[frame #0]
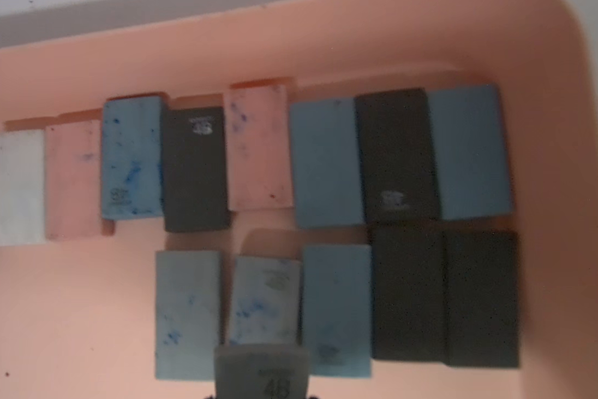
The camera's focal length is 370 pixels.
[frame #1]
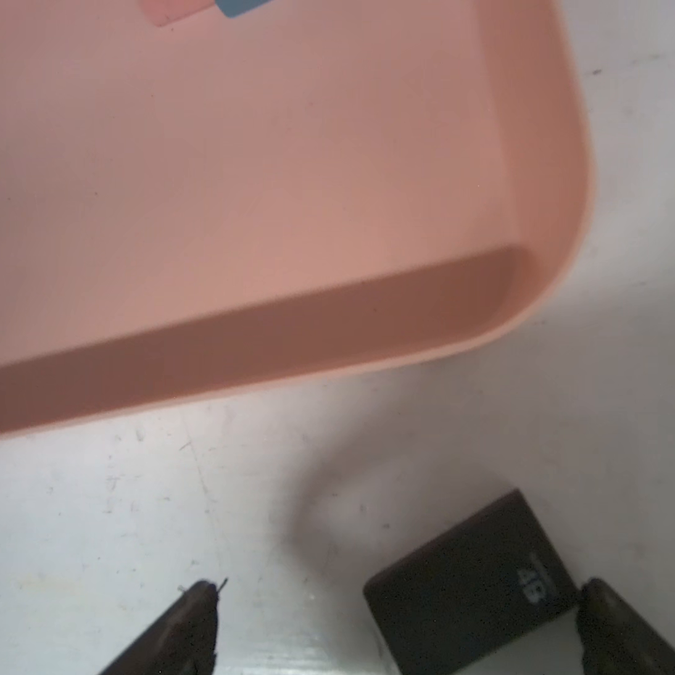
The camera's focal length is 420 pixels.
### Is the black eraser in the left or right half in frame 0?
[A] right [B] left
B

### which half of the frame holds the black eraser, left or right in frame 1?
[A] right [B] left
A

